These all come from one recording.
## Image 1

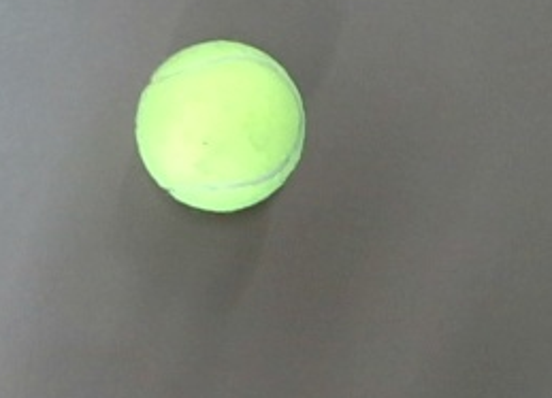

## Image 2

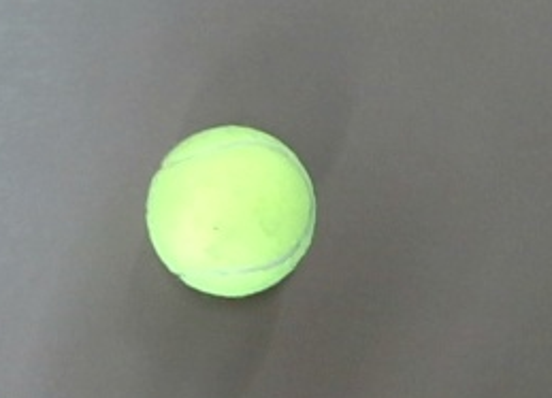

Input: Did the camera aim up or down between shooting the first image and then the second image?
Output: Up.
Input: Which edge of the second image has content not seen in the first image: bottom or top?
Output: Top.
